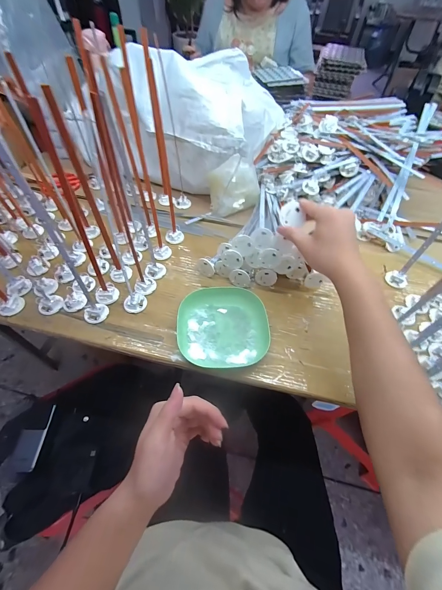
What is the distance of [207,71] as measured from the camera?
2.151ft

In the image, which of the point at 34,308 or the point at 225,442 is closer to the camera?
the point at 34,308

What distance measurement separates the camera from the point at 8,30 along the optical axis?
0.588 m

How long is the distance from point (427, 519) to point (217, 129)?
0.576m

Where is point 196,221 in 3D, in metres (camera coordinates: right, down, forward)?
(-0.056, -0.167, 0.593)

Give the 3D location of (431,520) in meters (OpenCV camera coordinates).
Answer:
(0.177, 0.190, 0.219)

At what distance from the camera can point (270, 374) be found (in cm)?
39.5

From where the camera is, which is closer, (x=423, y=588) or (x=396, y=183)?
(x=423, y=588)

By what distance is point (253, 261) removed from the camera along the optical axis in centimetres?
45.9

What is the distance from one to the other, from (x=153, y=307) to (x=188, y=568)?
36.7cm

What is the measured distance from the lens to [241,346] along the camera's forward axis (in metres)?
0.416

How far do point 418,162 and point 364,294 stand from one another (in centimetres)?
43.9

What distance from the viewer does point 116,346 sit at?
404mm

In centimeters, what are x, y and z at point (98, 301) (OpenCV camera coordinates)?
(-21.5, 1.2, 45.7)

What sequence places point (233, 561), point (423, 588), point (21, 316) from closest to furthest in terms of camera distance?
point (423, 588), point (233, 561), point (21, 316)

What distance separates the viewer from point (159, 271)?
497mm

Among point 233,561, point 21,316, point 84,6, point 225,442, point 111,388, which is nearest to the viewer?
point 233,561

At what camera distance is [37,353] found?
3.759ft

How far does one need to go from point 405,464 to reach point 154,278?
0.433 metres

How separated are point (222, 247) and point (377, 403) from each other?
0.334 metres

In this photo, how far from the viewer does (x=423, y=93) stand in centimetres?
82.5

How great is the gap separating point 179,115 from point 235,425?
43.93 inches

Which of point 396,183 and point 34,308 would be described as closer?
point 34,308
